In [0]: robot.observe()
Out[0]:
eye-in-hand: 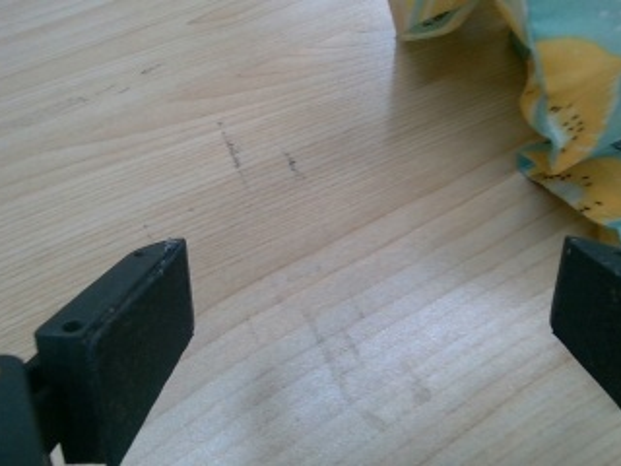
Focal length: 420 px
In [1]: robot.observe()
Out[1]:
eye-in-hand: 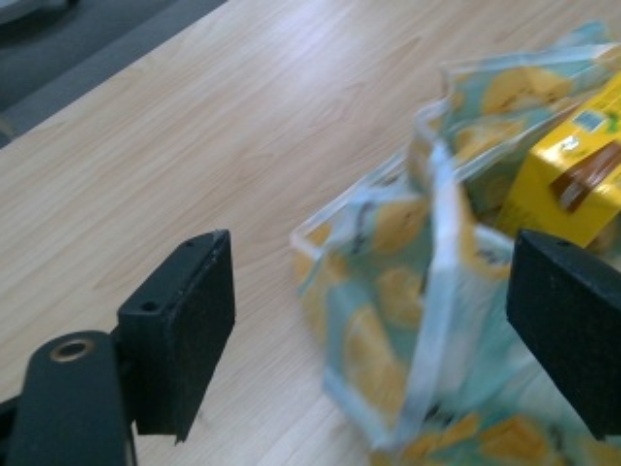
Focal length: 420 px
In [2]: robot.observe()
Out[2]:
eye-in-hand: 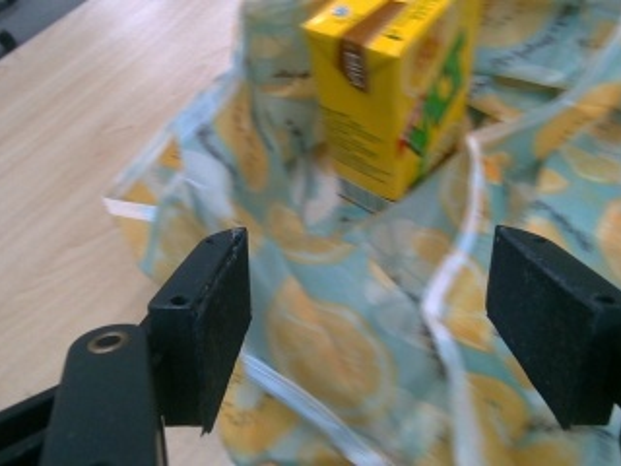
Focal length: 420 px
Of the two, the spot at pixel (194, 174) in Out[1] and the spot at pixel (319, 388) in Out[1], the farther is the spot at pixel (194, 174) in Out[1].
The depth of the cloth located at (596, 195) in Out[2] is 8 inches.
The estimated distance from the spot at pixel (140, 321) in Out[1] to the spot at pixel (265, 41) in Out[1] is 15 inches.
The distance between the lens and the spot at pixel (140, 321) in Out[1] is 3 inches.
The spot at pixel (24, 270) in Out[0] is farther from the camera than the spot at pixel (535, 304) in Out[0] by 1 inch.
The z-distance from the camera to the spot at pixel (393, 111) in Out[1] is 13 inches.
